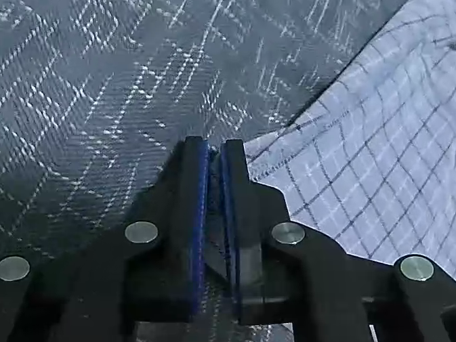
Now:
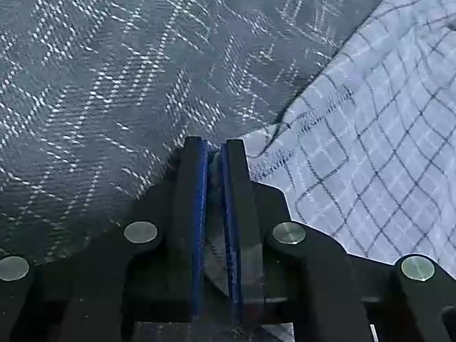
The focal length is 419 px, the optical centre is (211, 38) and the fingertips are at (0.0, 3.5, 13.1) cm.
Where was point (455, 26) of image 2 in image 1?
out of view
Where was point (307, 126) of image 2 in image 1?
[323, 130]
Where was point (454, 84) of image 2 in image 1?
[453, 100]
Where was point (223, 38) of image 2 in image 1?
[254, 40]
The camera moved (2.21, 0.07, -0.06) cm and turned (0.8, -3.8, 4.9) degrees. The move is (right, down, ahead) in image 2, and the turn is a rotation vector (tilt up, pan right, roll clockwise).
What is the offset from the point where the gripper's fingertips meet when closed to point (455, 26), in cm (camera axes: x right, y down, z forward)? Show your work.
Same point in image 1: out of view, so can't triangulate
Depth ≈ 23.0 cm
Right of the camera ≈ 15.3 cm
Down from the camera ≈ -0.8 cm
From the fingertips = (right, down, depth) - fingertips = (15.3, -0.8, 23.0) - (0.0, 3.5, 13.1) = (15.3, -4.3, 9.9) cm
Between the fingers? no
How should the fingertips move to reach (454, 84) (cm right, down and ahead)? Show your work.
Same point in image 1: (453, 100)
Lens distortion: too large to triangulate
Depth ≈ 21.0 cm
Right of the camera ≈ 13.9 cm
Down from the camera ≈ 2.6 cm
From the fingertips = (right, down, depth) - fingertips = (13.9, 2.6, 21.0) - (0.0, 3.5, 13.1) = (13.9, -0.9, 7.9) cm
Between the fingers? no
